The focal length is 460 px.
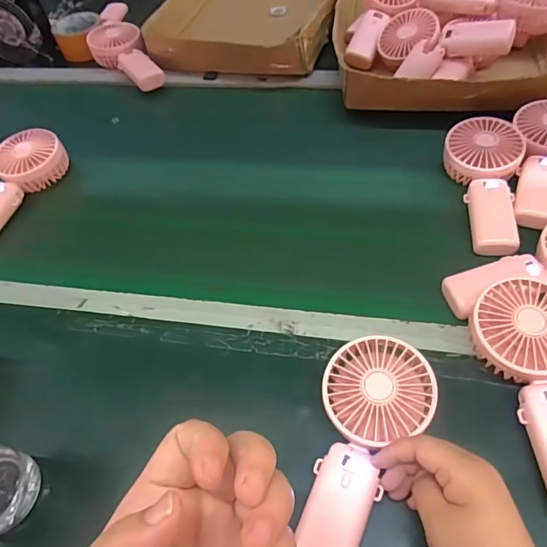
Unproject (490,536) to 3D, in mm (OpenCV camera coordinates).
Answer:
(132, 159, 272)

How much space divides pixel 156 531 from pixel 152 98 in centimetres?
70.3

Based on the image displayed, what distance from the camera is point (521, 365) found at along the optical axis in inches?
14.01

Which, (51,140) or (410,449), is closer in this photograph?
(410,449)

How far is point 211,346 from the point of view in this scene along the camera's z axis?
0.444 meters

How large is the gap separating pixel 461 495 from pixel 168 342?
0.286 m

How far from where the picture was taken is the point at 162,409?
0.415 meters

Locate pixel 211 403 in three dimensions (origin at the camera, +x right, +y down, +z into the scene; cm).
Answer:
(-5.5, 11.6, 41.2)

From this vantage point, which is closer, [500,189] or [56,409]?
[56,409]

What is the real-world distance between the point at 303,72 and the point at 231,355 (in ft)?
1.537

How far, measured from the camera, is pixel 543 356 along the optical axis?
1.166ft

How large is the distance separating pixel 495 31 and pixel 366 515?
23.36 inches

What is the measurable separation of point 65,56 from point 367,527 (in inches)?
35.00

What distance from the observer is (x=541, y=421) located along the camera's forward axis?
1.108 feet

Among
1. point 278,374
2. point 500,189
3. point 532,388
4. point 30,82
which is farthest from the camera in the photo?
point 30,82

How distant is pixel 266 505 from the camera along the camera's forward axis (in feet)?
0.608

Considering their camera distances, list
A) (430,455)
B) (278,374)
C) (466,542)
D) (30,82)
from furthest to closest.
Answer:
1. (30,82)
2. (278,374)
3. (430,455)
4. (466,542)

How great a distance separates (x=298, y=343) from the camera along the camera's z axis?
438mm

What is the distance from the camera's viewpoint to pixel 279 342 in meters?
0.440

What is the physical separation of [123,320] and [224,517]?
0.315m

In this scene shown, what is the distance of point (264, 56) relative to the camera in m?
0.686

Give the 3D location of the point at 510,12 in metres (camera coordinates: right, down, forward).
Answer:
(0.337, -0.371, 0.638)

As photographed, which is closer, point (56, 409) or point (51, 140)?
point (56, 409)
